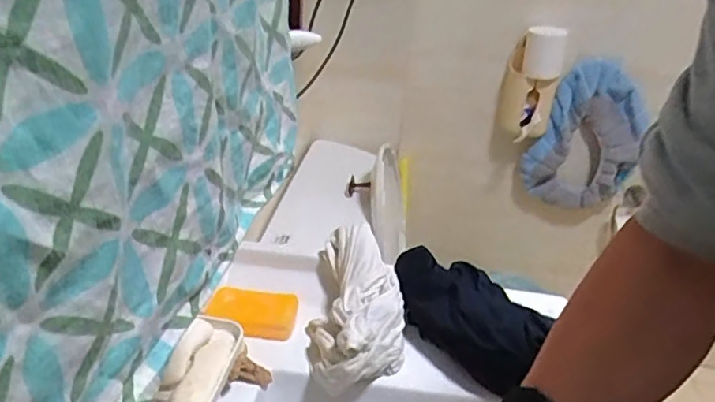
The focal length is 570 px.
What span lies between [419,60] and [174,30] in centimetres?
119.7

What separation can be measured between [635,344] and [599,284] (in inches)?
1.97

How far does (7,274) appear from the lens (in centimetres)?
15.0

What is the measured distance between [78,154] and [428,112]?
4.377 feet

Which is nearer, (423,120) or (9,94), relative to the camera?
(9,94)

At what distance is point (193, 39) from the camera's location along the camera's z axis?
233 millimetres

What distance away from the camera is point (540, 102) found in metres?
1.360

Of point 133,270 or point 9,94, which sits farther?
point 133,270

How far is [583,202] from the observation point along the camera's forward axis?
153.8cm

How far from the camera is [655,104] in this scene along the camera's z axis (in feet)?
4.527

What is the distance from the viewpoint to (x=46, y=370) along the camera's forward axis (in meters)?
0.176

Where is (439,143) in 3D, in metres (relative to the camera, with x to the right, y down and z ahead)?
(0.219, -0.154, 1.523)

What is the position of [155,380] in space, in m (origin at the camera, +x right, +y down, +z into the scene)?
(-0.083, 0.074, 0.235)

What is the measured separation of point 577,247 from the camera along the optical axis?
5.526 feet

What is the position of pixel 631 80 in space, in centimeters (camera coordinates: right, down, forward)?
(65.3, -28.9, 136.7)

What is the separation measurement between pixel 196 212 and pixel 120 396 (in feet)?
0.261

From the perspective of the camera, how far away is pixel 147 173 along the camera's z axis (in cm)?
21.6

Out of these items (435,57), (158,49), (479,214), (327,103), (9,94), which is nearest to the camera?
(9,94)

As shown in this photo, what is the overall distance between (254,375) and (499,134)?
110.9cm

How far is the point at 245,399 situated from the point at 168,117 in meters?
0.451

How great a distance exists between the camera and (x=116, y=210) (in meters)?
0.189

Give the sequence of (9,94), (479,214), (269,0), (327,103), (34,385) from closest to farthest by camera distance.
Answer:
(9,94) < (34,385) < (269,0) < (327,103) < (479,214)

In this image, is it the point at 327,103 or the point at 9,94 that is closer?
the point at 9,94
